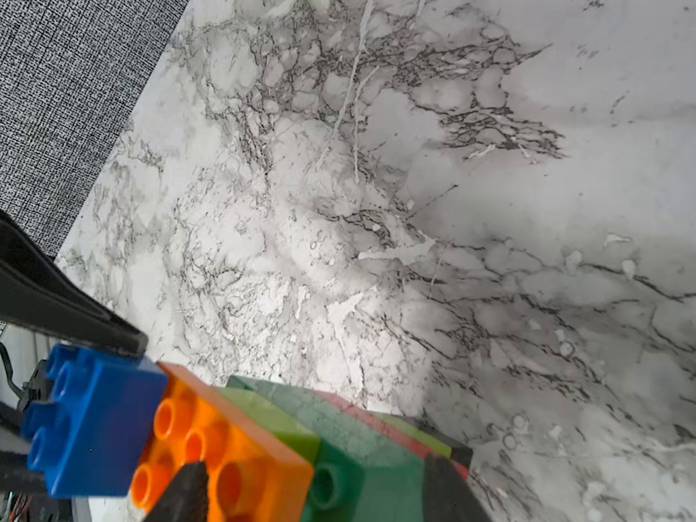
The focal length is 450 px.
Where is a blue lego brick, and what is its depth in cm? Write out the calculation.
Position in the image: (89, 430)
Opposite edges: (31, 405), (146, 442)
Size in the image = sqrt((146 - 31)**2 + (442 - 405)**2) = 121 px
Physical size ~ 3.1 cm
Depth = focal length * physical size / size in the image = 450 * 3.1 / 121 = 11.5 cm
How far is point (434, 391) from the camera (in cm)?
20.8
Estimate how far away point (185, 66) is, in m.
0.550
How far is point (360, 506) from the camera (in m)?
0.109
